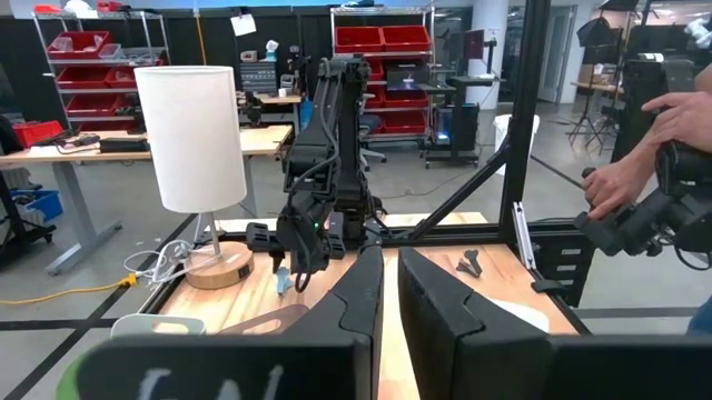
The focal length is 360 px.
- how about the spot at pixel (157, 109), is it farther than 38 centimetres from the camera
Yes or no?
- yes
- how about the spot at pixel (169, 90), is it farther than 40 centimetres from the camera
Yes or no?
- yes
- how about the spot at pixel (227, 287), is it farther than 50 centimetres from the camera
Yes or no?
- yes
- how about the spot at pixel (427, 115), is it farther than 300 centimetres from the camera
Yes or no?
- yes
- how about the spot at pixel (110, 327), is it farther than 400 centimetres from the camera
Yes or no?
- no
